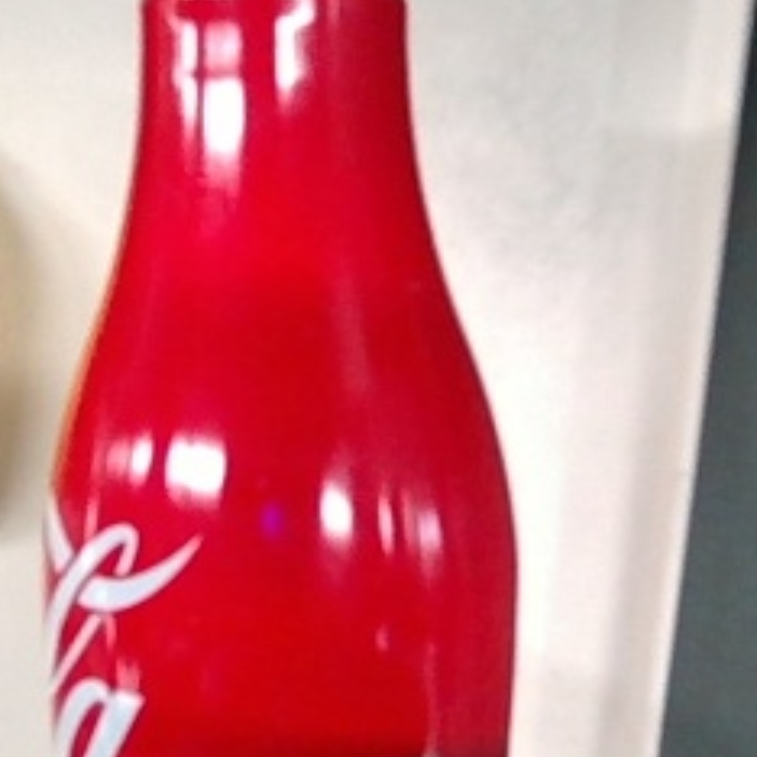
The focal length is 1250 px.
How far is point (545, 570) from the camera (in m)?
0.26
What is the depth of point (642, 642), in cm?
26.0
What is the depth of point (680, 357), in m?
0.26
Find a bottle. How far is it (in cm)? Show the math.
Pixel: (279, 522)
Edges: (56, 467), (503, 467)
Size in the image = 503 - 56 = 447 px
Real size ≈ 4.1 cm
Depth = focal length · real size / size in the image = 1250 · 4.1 / 447 = 11.5 cm
